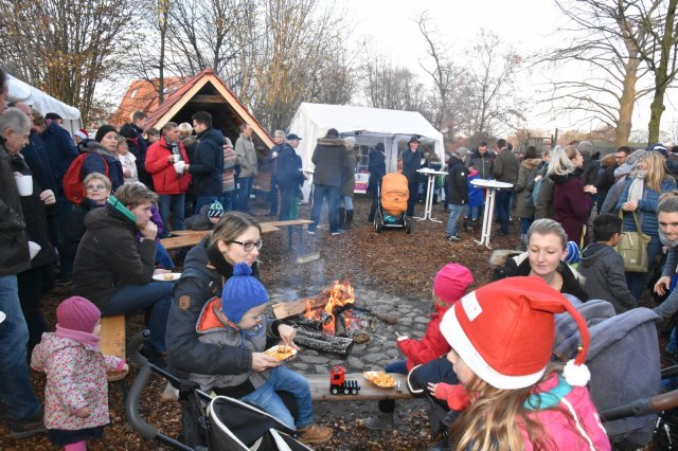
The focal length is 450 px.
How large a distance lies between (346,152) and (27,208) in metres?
7.79

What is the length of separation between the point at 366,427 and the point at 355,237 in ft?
24.5

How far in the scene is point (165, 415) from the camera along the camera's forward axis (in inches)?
150

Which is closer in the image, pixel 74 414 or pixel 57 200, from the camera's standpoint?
pixel 74 414

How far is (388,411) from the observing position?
3805 mm

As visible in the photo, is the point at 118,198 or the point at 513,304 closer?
the point at 513,304

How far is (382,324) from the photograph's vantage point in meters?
6.10

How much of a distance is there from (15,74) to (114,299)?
1458 centimetres

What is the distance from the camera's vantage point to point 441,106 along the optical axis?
37750mm

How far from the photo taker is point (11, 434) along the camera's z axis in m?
3.38

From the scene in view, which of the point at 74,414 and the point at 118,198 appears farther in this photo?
the point at 118,198

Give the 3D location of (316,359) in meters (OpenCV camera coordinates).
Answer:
(-0.25, 1.49, 4.97)

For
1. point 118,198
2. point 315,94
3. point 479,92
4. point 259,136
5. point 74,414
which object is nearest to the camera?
point 74,414

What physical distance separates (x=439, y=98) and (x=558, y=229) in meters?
36.9

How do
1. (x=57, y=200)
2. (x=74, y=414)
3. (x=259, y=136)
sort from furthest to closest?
(x=259, y=136) → (x=57, y=200) → (x=74, y=414)

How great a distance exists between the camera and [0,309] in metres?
3.25

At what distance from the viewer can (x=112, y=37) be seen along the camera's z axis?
16422 mm

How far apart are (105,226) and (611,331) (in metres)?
3.99

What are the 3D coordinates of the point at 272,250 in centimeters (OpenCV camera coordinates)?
(-141, 53, 954)

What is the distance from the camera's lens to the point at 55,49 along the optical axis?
49.1ft

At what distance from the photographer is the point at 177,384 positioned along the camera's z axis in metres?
2.44

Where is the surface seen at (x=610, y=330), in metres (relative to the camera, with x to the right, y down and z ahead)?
(1.46, 0.56, 2.39)

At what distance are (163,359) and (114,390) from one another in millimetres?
610
